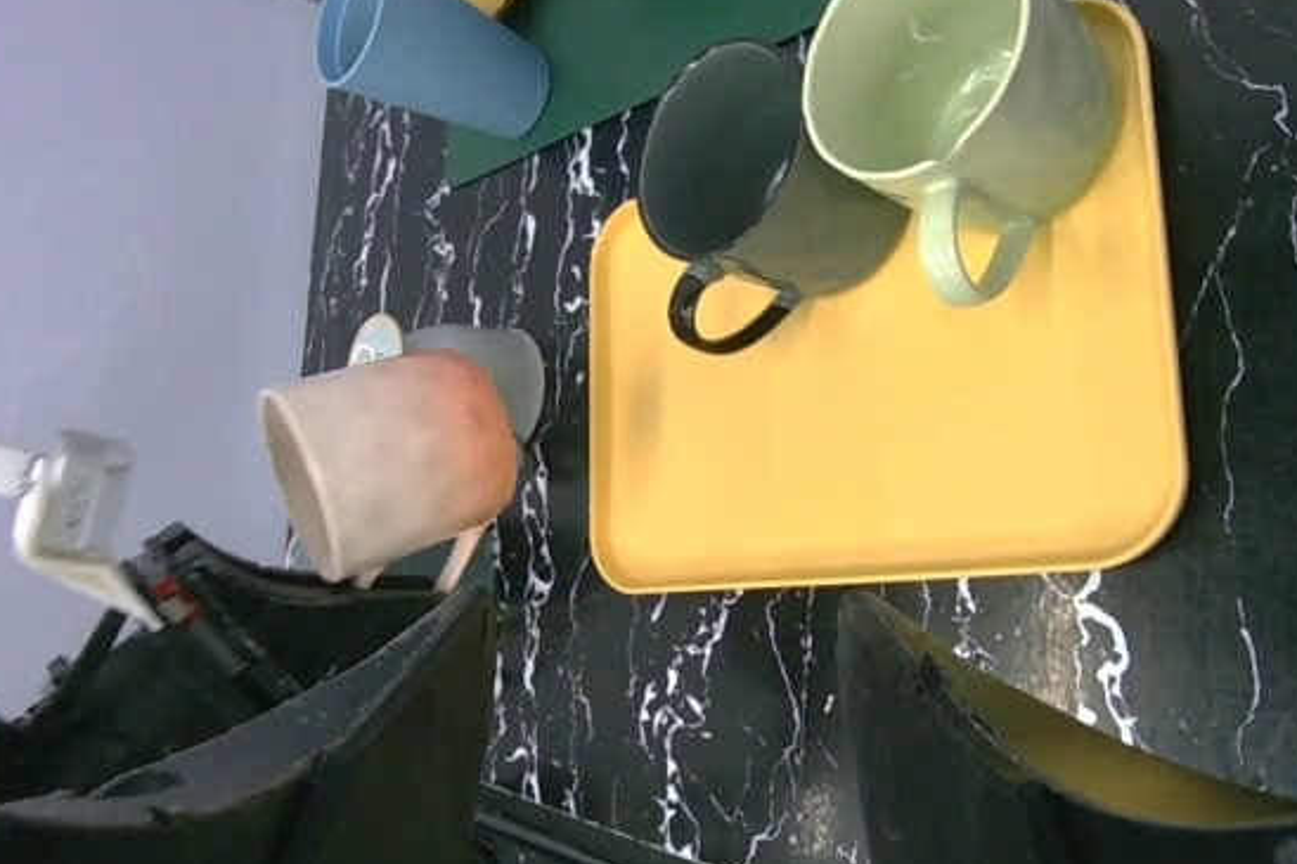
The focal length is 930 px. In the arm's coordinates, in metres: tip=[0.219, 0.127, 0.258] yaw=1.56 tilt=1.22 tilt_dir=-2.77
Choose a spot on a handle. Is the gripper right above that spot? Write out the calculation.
Handle: pixel (943, 261)
Spot straight below the gripper: (1178, 636)
Error right in the image ≈ -0.033 m
Error up in the image ≈ 0.122 m
Image right, in the arm's axes = (cos(yaw), sin(yaw)) = (cos(1.56), sin(1.56)) = (0.011, 1.000)
Image up, in the arm's axes = (-sin(yaw), cos(yaw)) = (-1.000, 0.011)
Move = error right × image right + error up × image up = -0.033 × (0.011, 1.000) + 0.122 × (-1.000, 0.011) = (-0.122, -0.032) m
New position = tip + move = (0.219, 0.127) + (-0.122, -0.032) = (0.097, 0.095) m
Distance to move = √((-0.122)² + (-0.032)²) = 0.126 m
Lined up (within 0.02 m)? 0.126 ≥ 0.02, so no
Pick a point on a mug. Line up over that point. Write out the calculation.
Mug: pixel (959, 91)
Spot straight below the gripper: (1178, 636)
Error right in the image ≈ -0.051 m
Error up in the image ≈ 0.220 m
Image right, in the arm's axes = (cos(yaw), sin(yaw)) = (cos(1.56), sin(1.56)) = (0.011, 1.000)
Image up, in the arm's axes = (-sin(yaw), cos(yaw)) = (-1.000, 0.011)
Move = error right × image right + error up × image up = -0.051 × (0.011, 1.000) + 0.220 × (-1.000, 0.011) = (-0.221, -0.049) m
New position = tip + move = (0.219, 0.127) + (-0.221, -0.049) = (-0.002, 0.078) m
Distance to move = √((-0.221)² + (-0.049)²) = 0.226 m
Already lined up (within 0.02 m)? 0.226 ≥ 0.02, so no
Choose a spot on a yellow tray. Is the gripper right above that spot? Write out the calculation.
Yellow tray: pixel (907, 434)
Spot straight below the gripper: (1178, 636)
Error right in the image ≈ -0.097 m
Error up in the image ≈ 0.088 m
Image right, in the arm's axes = (cos(yaw), sin(yaw)) = (cos(1.56), sin(1.56)) = (0.011, 1.000)
Image up, in the arm's axes = (-sin(yaw), cos(yaw)) = (-1.000, 0.011)
Move = error right × image right + error up × image up = -0.097 × (0.011, 1.000) + 0.088 × (-1.000, 0.011) = (-0.089, -0.096) m
New position = tip + move = (0.219, 0.127) + (-0.089, -0.096) = (0.130, 0.031) m
Distance to move = √((-0.089)² + (-0.096)²) = 0.131 m
Lined up (within 0.02 m)? 0.131 ≥ 0.02, so no
